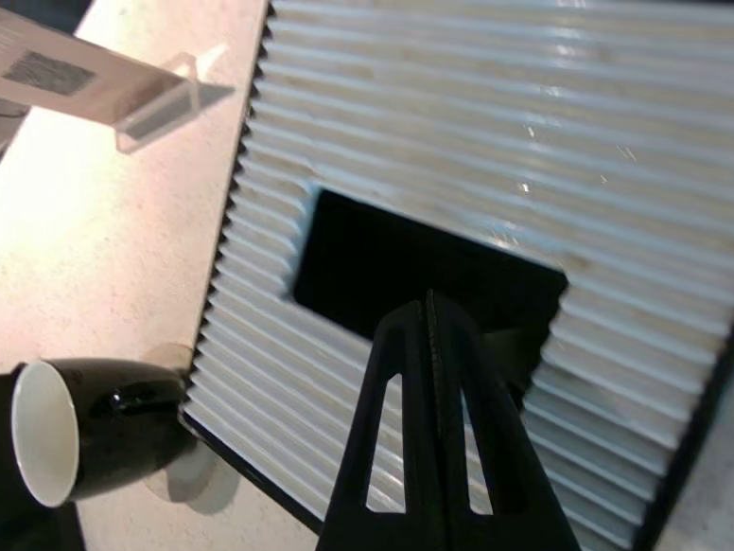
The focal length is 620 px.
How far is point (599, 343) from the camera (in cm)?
10.9
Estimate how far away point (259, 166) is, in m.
0.163
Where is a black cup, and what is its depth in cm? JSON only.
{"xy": [97, 432], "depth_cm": 35.9}
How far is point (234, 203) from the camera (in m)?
0.175
